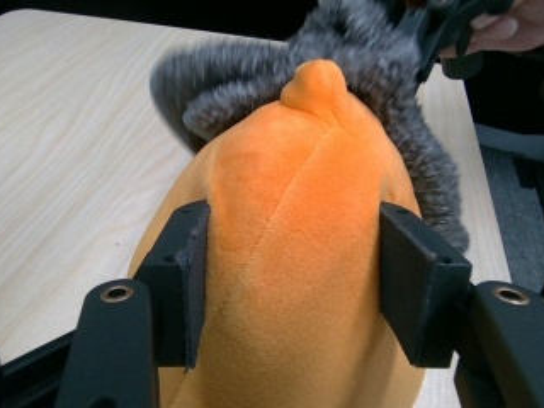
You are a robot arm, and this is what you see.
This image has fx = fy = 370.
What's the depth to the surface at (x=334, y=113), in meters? Somewhere near 0.100 meters.
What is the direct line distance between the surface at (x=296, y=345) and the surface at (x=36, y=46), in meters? Close to 0.497 meters.
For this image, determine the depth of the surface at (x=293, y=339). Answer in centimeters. Its depth is about 7.7 centimeters.
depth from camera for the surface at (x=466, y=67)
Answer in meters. It's roughly 0.237 meters from the lens.
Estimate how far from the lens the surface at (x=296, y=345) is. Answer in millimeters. It's roughly 77 millimeters from the lens.
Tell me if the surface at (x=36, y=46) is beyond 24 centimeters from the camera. Yes.
